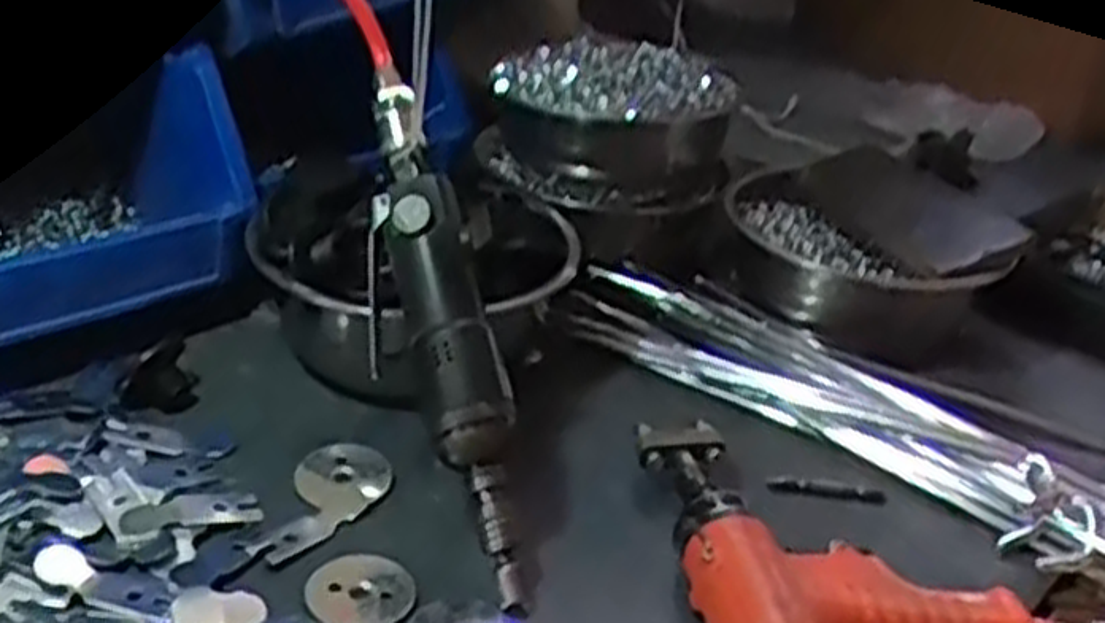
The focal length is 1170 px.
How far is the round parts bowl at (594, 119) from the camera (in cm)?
83.3
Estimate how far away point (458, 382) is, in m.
0.526
